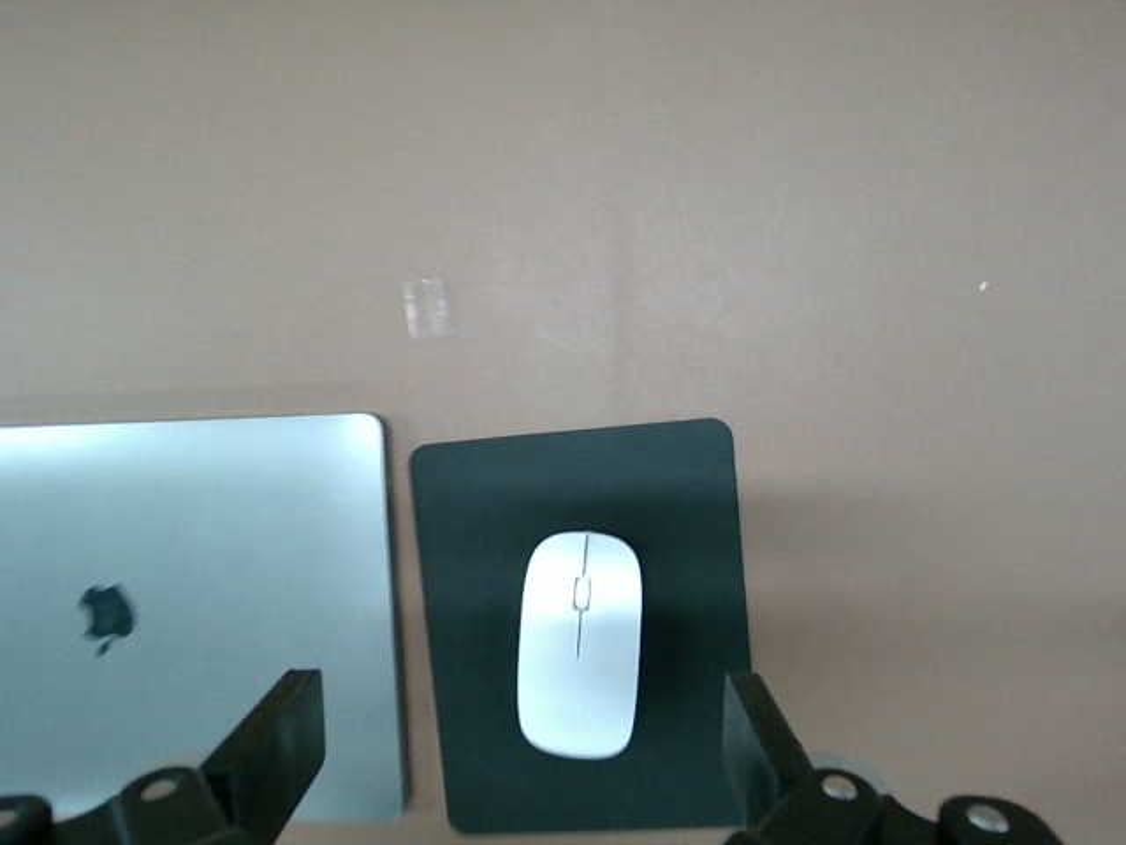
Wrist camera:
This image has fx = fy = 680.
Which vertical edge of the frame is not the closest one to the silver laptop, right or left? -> right
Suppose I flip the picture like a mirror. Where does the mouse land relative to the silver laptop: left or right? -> left
